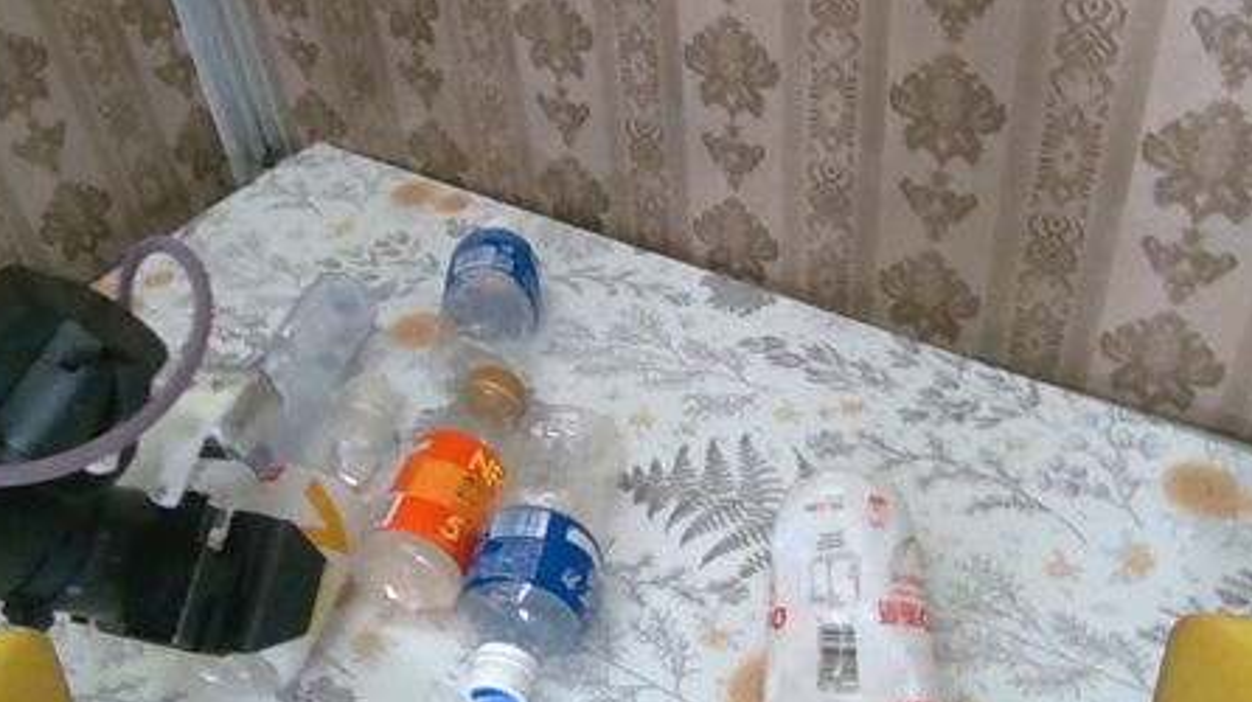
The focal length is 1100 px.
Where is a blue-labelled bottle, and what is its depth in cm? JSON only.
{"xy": [531, 577], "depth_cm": 52.5}
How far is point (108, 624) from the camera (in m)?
0.477
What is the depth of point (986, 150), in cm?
63.5
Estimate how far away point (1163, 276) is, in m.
0.615
